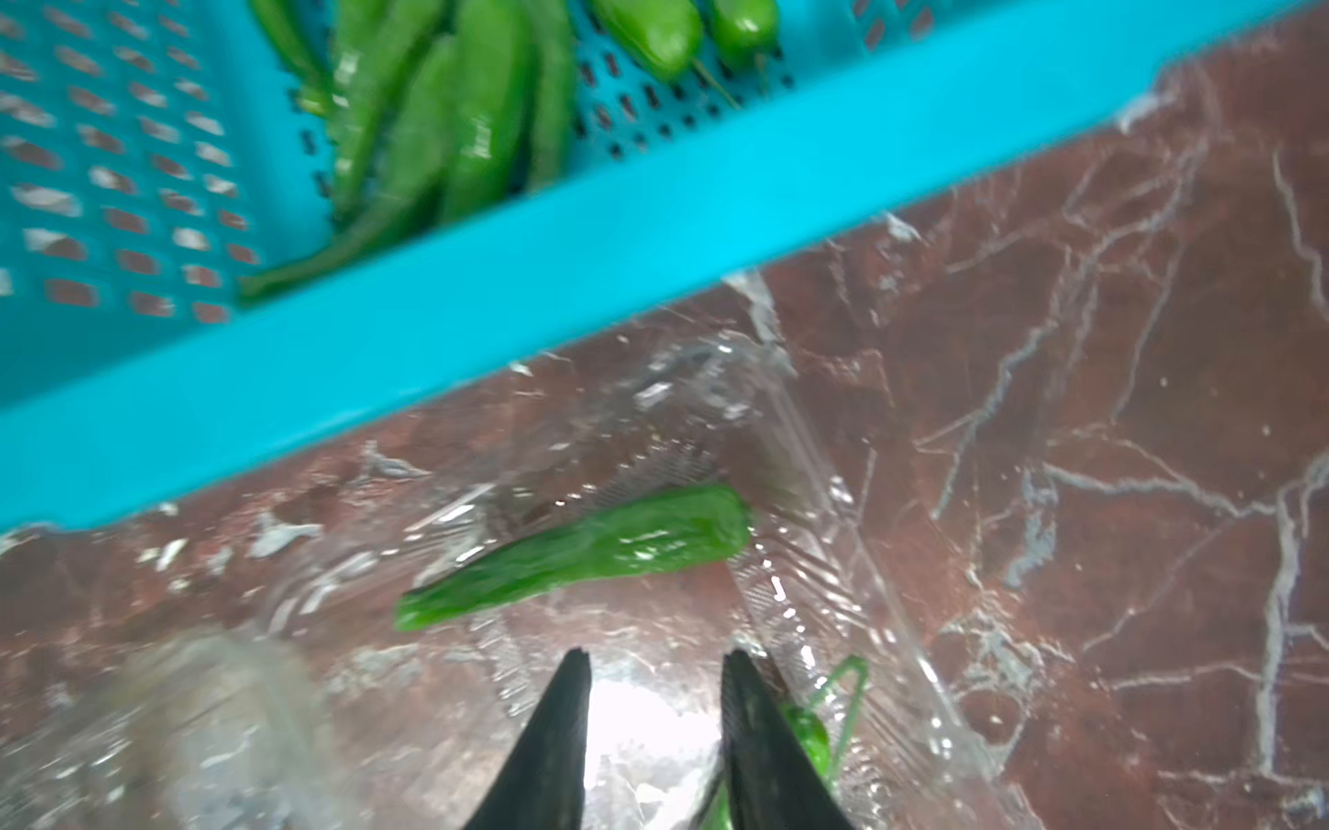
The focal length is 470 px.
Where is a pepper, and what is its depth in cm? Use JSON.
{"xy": [680, 528], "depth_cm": 13.9}
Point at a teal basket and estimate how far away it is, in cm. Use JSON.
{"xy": [163, 148], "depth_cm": 13.3}
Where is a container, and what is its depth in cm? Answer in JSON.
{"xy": [431, 696], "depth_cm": 15.7}
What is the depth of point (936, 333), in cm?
15.8
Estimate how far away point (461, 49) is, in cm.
13.4
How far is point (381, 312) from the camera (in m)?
0.06
